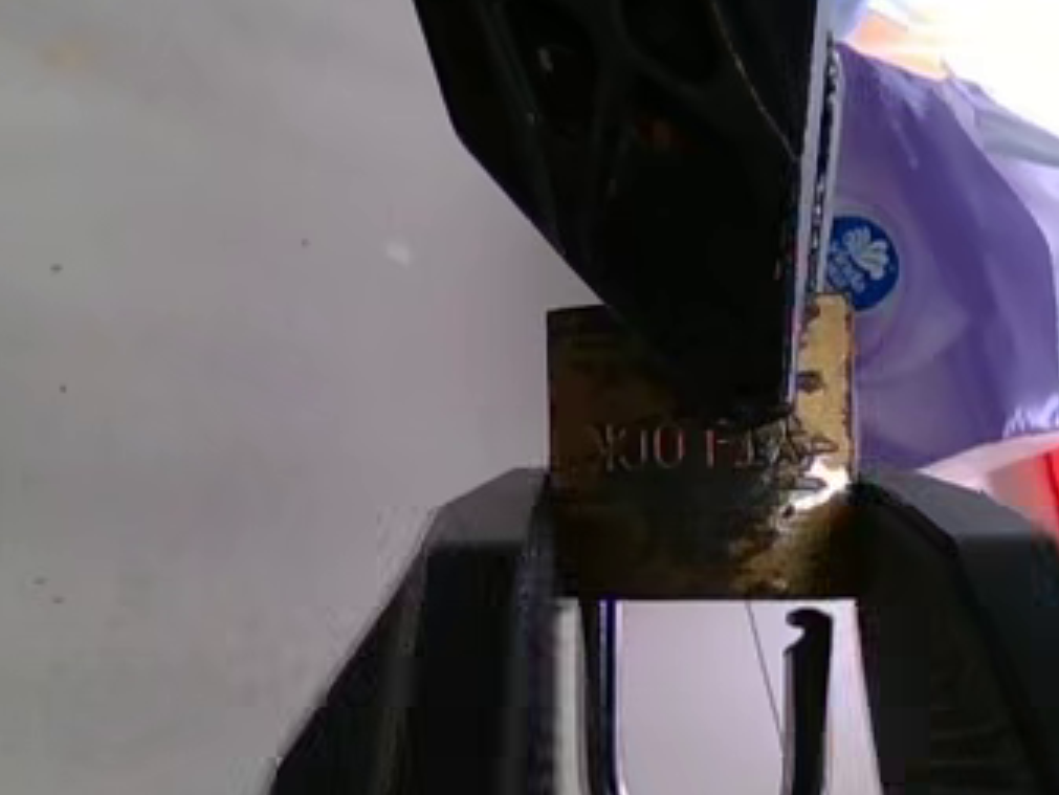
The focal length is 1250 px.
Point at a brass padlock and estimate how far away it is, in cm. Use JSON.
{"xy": [677, 504], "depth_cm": 9.8}
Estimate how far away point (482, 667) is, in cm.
7.1
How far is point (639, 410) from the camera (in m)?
0.099
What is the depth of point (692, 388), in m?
0.097
